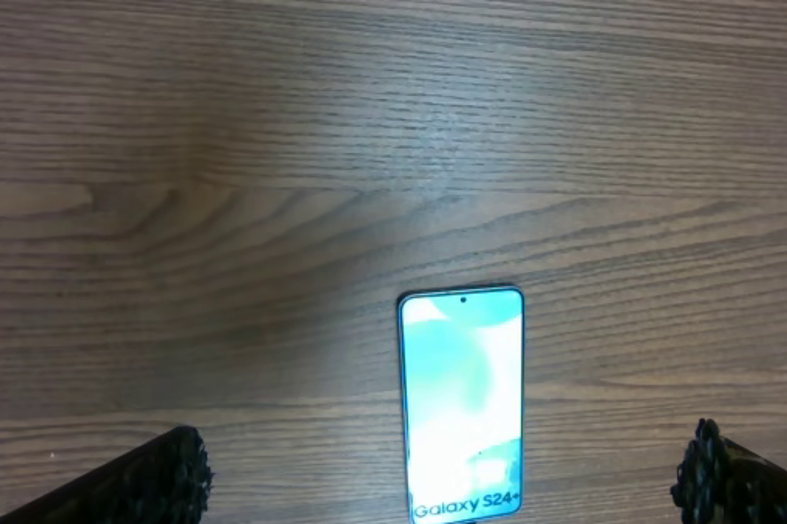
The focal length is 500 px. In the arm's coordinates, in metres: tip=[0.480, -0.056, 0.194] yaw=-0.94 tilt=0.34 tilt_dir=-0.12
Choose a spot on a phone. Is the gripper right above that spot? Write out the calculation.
Phone: pixel (459, 323)
Where the gripper would land: (370, 265)
Error right in the picture: about 0.050 m
Error up in the picture: about -0.034 m
Picture right, in the arm's axes = (cos(yaw), sin(yaw)) = (cos(-0.94), sin(-0.94)) = (0.590, -0.808)
Picture up, in the arm's axes = (-sin(yaw), cos(yaw)) = (0.808, 0.590)
Move = error right * picture right + error up * picture up = 0.050 * (0.590, -0.808) + (-0.034) * (0.808, 0.590) = (0.002, -0.060) m
New position = tip + move = (0.480, -0.056) + (0.002, -0.060) = (0.482, -0.116) m
Length of the move = sqrt(0.002^2 + (-0.060)^2) = 0.060 m
Lined up (within 0.02 m)? 0.060 >= 0.02, so no
